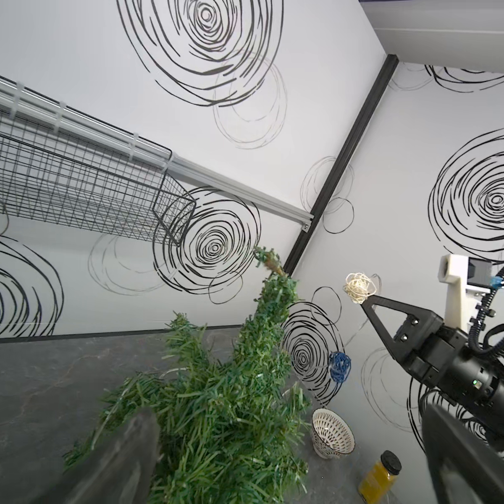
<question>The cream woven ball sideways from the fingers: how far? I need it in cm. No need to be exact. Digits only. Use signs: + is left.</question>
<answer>-8</answer>
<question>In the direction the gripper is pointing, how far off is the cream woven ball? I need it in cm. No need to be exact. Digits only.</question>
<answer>22</answer>
